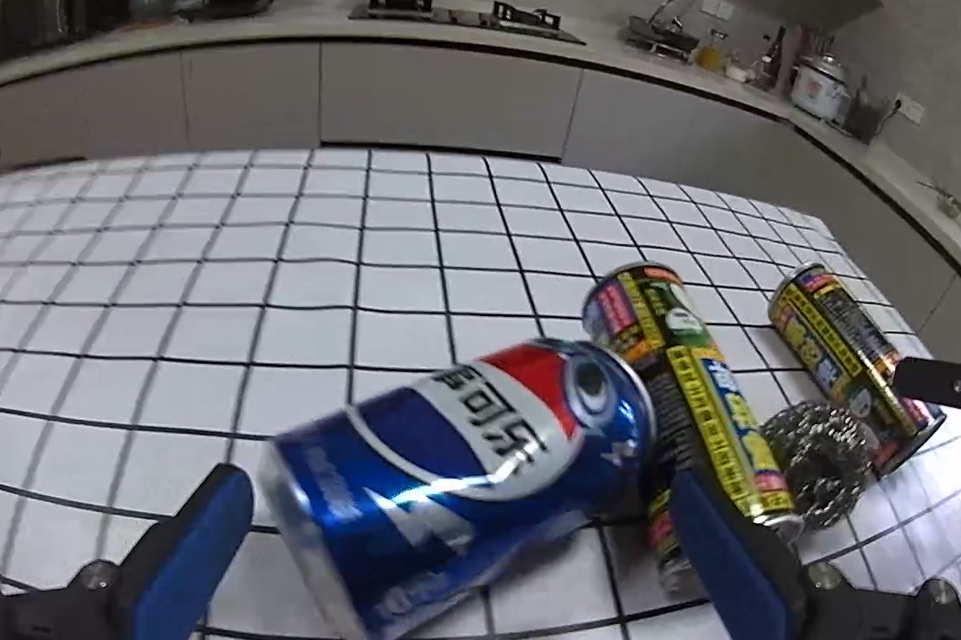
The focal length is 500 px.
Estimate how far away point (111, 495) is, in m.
0.16
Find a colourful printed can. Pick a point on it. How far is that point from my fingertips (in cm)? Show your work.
Where the fingertips would meet: pixel (454, 456), depth ≈ 13.1 cm
Colourful printed can: pixel (409, 496), depth ≈ 11.4 cm
Forward = object depth - fingertip depth = 11.4 - 13.1 = -1.7 cm
Right of the fingertips ≈ -1.1 cm
Down from the fingertips ≈ 0.6 cm
Distance = sqrt(forward^2 + right^2 + down^2) = sqrt((-1.7)^2 + (-1.1)^2 + 0.6^2) = 2.1 cm
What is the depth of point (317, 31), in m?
1.21
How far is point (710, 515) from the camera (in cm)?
8.8
